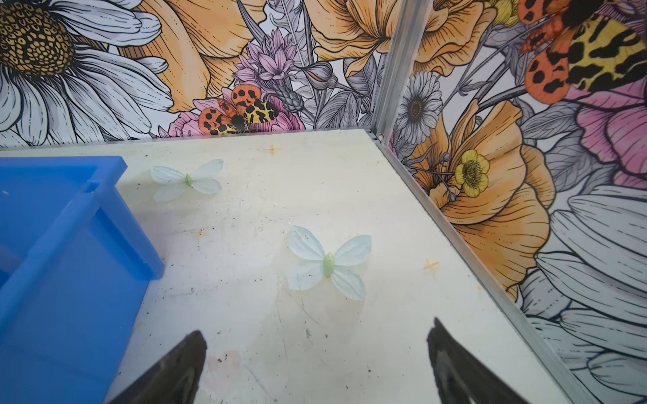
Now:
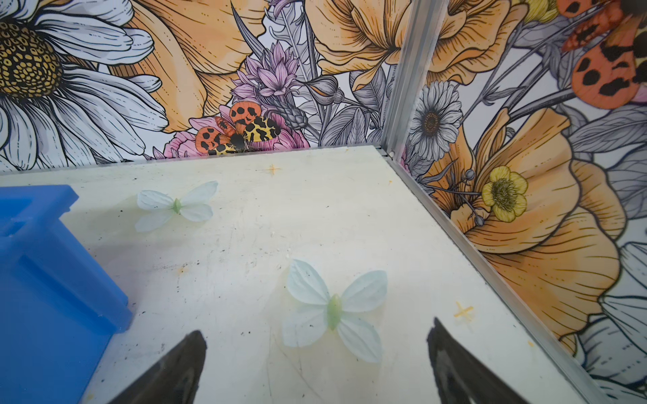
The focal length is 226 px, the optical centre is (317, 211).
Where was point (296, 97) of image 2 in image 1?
[294, 81]
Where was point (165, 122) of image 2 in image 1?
[170, 102]
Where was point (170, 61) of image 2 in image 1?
[176, 44]
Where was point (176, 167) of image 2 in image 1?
[182, 145]
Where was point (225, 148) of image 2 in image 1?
[227, 129]
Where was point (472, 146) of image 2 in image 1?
[449, 132]
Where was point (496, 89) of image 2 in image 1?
[470, 82]
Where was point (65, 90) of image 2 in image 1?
[77, 69]
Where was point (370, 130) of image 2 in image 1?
[361, 115]
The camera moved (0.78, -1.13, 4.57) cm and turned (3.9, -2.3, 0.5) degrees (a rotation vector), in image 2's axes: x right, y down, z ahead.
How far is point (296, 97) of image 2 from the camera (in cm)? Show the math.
Same point in image 1: (294, 81)
Lens distortion: small, but non-square pixels can throw off triangulation
Estimated depth: about 39.8 cm
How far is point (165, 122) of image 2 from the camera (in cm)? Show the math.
Same point in image 1: (170, 102)
Lens distortion: small, but non-square pixels can throw off triangulation
Estimated depth: about 37.5 cm
